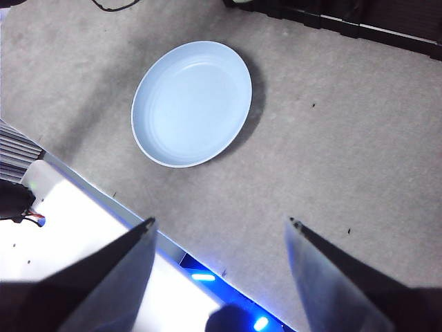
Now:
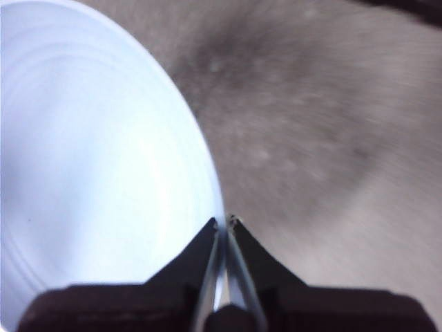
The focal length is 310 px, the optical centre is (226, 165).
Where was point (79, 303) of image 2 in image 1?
on the gripper
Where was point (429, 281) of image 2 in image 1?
[353, 173]
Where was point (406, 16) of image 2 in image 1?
[337, 32]
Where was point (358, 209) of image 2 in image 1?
[311, 136]
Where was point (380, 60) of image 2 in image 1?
[324, 55]
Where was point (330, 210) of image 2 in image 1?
[296, 138]
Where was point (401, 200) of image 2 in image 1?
[336, 128]
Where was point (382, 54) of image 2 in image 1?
[325, 52]
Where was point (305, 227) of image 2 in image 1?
[281, 150]
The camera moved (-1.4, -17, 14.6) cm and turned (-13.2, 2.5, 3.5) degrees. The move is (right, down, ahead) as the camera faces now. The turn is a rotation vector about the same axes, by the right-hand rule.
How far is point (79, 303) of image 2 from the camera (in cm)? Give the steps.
Match in image 1: it moves with the camera, so can't triangulate
Estimated depth ≈ 5.4 cm
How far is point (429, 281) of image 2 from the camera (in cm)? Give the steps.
Match in image 1: (353, 173)
Lens distortion: small
With the camera's turn undone = (353, 173) rotated by (13.2, -2.5, -3.5) degrees = (338, 94)
Shift in y = 94 - 281 = -187 px
Pixels from centre = 94 - 165 = -71 px
Depth = (focal length * move down - pixels from centre * move ahead) / shift = (310 * (-17) - (-71) * 14.6) / (-187) = (-5270 - (-1036.6)) / (-187) = -4233.4 / (-187) = 22.6 cm
